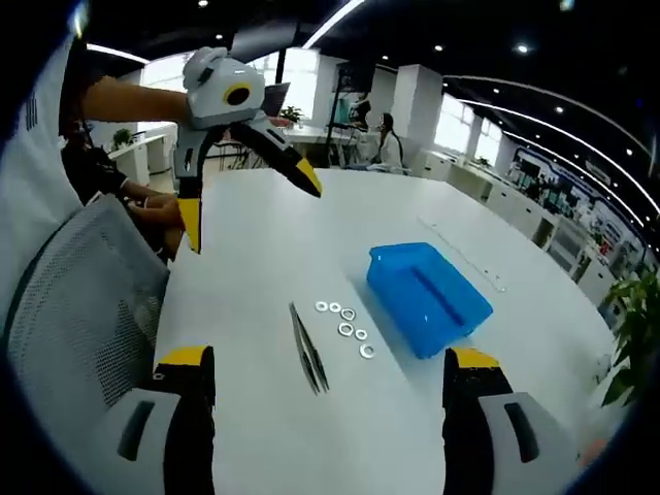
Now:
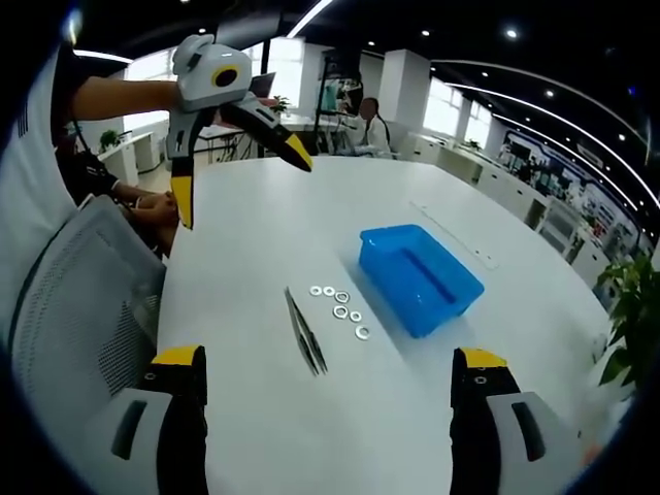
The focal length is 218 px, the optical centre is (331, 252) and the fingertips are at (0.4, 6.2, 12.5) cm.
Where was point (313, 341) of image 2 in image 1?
[316, 359]
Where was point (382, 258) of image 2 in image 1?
[390, 276]
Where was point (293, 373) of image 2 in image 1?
[294, 390]
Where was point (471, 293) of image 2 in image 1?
[479, 314]
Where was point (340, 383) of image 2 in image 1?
[342, 400]
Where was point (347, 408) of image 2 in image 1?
[346, 427]
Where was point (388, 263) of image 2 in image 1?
[396, 281]
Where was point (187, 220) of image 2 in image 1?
[194, 244]
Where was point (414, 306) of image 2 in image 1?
[420, 326]
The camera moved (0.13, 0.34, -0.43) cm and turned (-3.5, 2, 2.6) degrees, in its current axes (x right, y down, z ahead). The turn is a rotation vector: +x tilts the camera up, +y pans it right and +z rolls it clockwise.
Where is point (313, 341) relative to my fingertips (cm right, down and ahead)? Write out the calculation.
In image 1: (316, 359)
Lens distortion: small
Corrected for the turn = (316, 359) rotated by (3.5, -2, -2.6) degrees = (313, 344)
Parallax in y = 344 - 341 = 3 px, too small to triangulate
Depth by eye ≈ 22.4 cm
Right of the camera ≈ -2.0 cm
Down from the camera ≈ 9.8 cm
Offset = (right, down, depth) - fingertips = (-2.0, 9.8, 22.4) - (0.4, 6.2, 12.5) = (-2.4, 3.6, 9.9) cm
Between the fingers? no
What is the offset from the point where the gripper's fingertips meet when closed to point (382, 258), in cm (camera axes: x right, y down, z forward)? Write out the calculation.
In image 1: (390, 276)
Lens distortion: small
Corrected for the turn = (390, 276) rotated by (3.5, -2, -2.6) degrees = (382, 260)
Parallax in y = 260 - 258 = 2 px, too small to triangulate
Depth by eye ≈ 27.8 cm
Right of the camera = (x - centre x) * depth / focal length = (382 - 331) * 27.8 / 218 = 6.5 cm
Down from the camera = (y - centre y) * depth / focal length = (258 - 252) * 27.8 / 218 = 0.8 cm
Offset = (right, down, depth) - fingertips = (6.5, 0.8, 27.8) - (0.4, 6.2, 12.5) = (6.1, -5.4, 15.3) cm
Between the fingers? no
